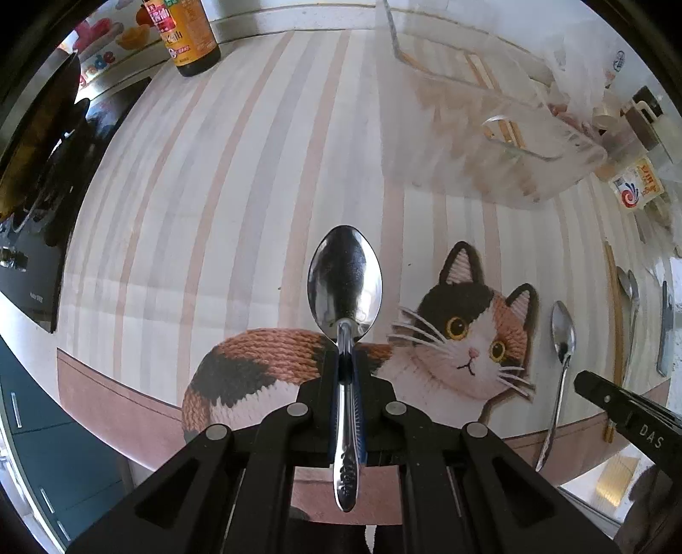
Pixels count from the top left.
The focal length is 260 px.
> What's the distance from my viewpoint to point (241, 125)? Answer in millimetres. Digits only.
197
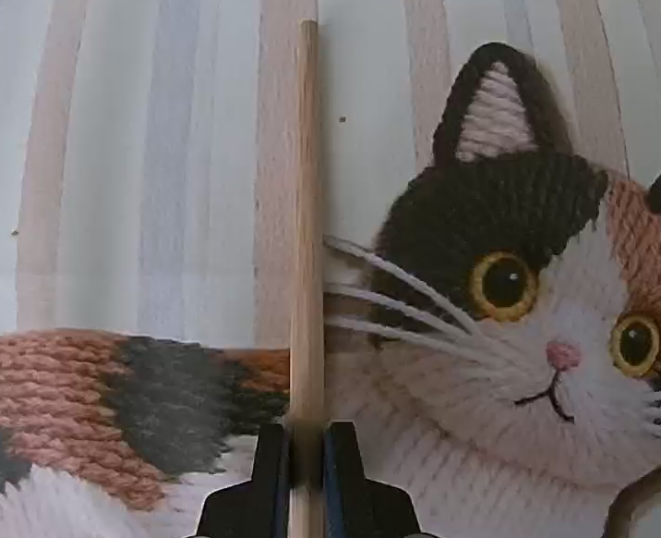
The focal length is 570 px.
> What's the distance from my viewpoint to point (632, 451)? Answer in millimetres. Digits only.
125
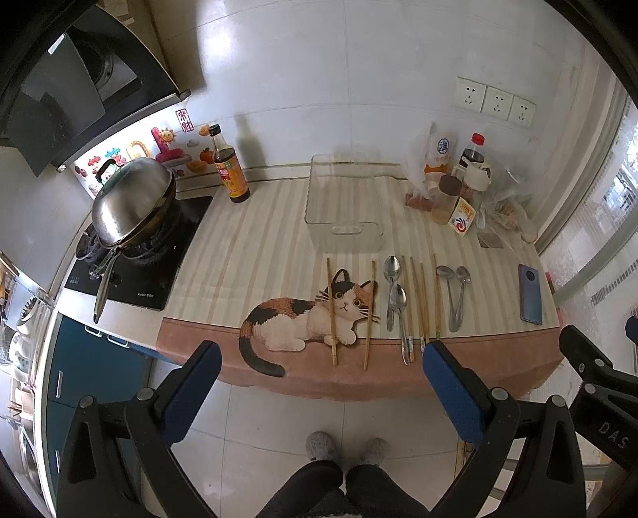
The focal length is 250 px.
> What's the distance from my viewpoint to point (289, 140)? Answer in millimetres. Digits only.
612
